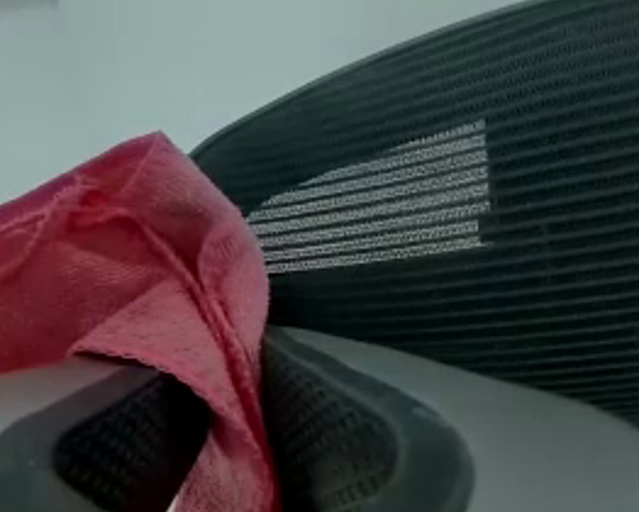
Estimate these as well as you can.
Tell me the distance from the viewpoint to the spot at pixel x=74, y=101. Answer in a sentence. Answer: In this image, the depth of the spot at pixel x=74, y=101 is roughly 87.8 cm.
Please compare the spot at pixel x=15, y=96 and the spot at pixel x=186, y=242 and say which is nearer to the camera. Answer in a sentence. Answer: Weighing the spot at pixel x=15, y=96 against the spot at pixel x=186, y=242 for camera distance, the nearer is the spot at pixel x=186, y=242.
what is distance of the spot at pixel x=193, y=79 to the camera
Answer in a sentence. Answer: The z-distance from the camera to the spot at pixel x=193, y=79 is 58.9 cm.
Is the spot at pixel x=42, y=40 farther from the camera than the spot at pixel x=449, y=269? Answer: Yes
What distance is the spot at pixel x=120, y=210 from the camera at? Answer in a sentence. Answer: The camera is separated from the spot at pixel x=120, y=210 by 9.7 cm.
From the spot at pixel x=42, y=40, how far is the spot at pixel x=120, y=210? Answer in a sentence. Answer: Going straight from the spot at pixel x=42, y=40 to the spot at pixel x=120, y=210 covers 117.3 cm.
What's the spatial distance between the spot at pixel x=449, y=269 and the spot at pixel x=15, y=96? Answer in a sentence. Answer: The distance of the spot at pixel x=449, y=269 from the spot at pixel x=15, y=96 is about 116.8 cm.
